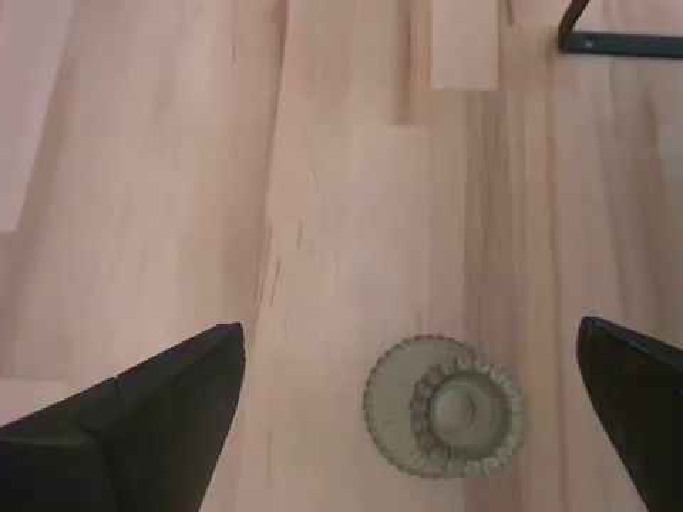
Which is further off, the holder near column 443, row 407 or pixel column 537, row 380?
My answer is pixel column 537, row 380.
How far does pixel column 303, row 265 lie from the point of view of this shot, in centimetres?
Roughly 25.6 cm.
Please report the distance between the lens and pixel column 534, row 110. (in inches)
10.8 in from the camera.
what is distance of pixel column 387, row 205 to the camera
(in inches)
It's roughly 10.4 in from the lens.
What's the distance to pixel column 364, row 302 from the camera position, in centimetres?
Around 24.9 cm.
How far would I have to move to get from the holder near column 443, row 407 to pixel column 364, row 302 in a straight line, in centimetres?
10.6 cm or so.
